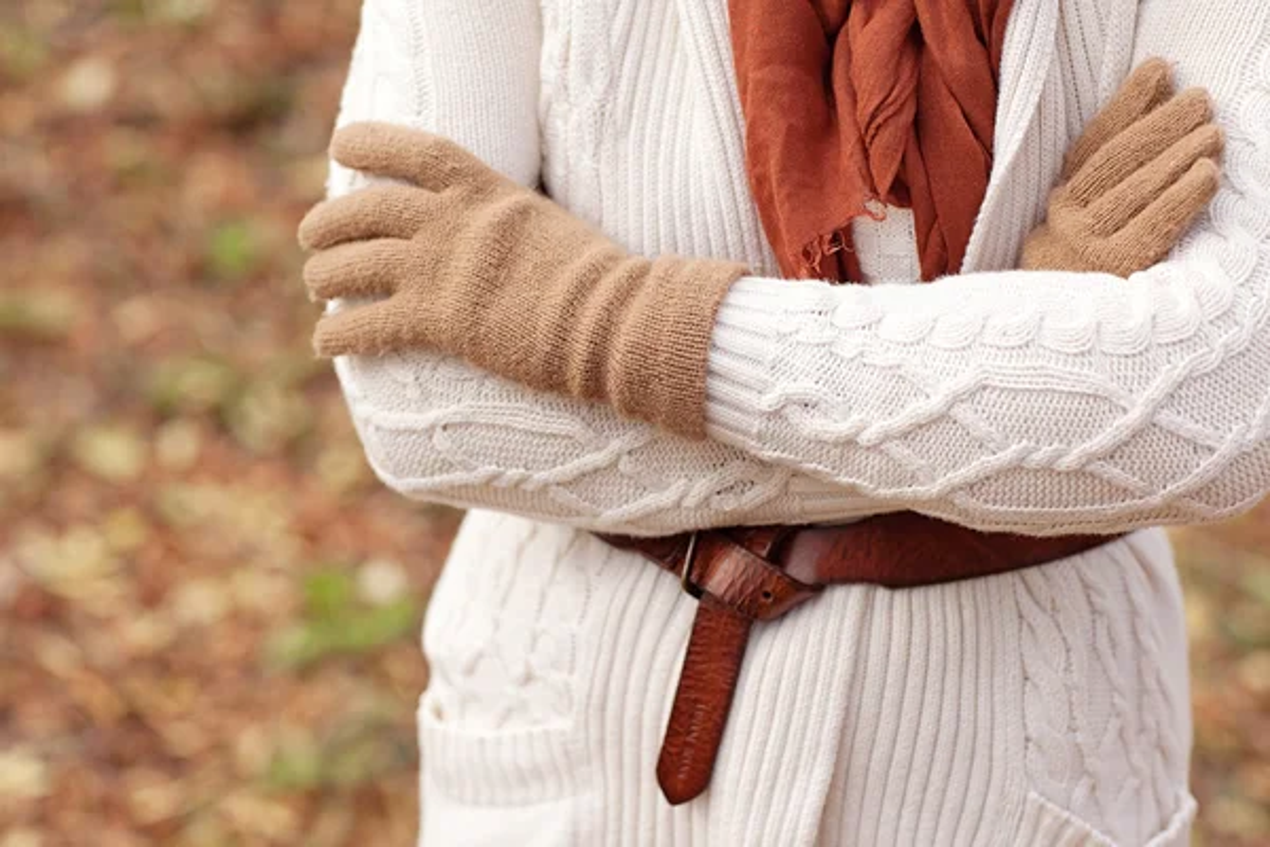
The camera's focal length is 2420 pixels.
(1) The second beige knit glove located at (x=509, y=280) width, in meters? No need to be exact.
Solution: 0.1
